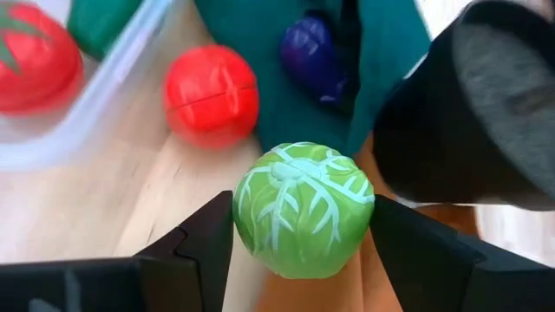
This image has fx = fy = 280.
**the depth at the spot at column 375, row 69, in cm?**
Roughly 17.4cm.

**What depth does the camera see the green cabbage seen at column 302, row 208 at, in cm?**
The depth is 9.0cm.

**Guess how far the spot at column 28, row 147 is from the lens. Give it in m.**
It's about 0.096m away.

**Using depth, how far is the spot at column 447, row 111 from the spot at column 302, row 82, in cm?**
They're about 8.5cm apart.

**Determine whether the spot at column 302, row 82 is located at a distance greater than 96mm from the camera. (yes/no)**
Yes

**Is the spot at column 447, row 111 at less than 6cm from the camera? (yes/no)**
No

